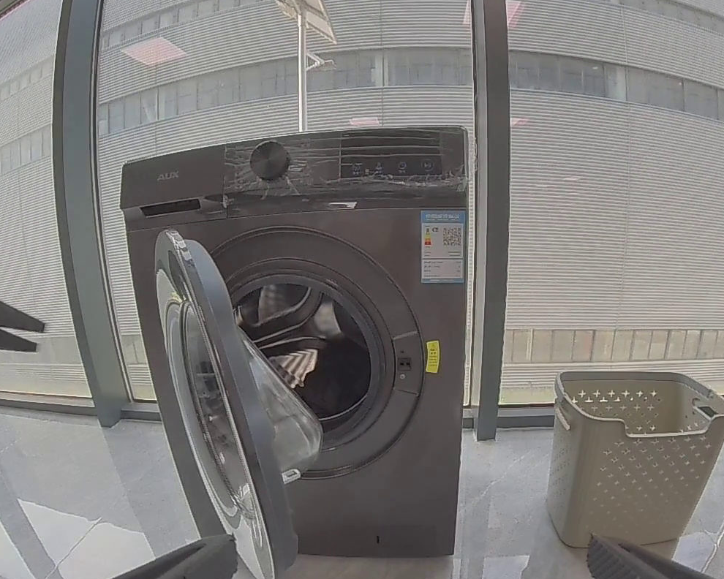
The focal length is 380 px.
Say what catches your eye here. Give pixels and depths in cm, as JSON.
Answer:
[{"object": "basket", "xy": [636, 459], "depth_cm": 57.0}, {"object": "machine", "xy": [388, 504], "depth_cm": 65.3}, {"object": "drum", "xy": [306, 349], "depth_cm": 67.0}]

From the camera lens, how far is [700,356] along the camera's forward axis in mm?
1116

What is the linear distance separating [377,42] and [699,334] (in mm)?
1531

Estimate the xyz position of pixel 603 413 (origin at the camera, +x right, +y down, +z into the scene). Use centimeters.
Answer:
(59.9, 29.5, 79.5)

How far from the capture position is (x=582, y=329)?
45.28 inches

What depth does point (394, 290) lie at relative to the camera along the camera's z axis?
0.587 m

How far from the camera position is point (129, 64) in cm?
124.3

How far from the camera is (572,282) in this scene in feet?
3.687

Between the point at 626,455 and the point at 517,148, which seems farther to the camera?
the point at 517,148

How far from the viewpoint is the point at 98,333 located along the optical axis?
133.6 cm

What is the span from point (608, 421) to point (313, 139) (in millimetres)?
693

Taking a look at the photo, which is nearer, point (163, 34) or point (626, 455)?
point (626, 455)

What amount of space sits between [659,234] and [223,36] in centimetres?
161.1

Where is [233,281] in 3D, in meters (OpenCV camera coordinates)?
(-0.213, -0.016, 0.625)

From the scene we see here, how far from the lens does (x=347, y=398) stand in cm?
67.1

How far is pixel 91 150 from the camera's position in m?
1.295

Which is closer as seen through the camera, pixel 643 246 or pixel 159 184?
pixel 159 184

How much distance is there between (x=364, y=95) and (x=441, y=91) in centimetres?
23.6
